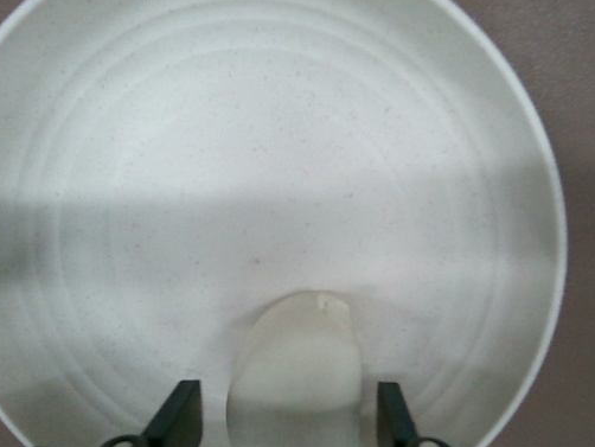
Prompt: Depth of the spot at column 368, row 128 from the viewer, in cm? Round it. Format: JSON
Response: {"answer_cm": 15}

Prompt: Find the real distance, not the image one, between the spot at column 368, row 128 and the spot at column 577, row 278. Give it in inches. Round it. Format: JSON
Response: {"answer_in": 4}

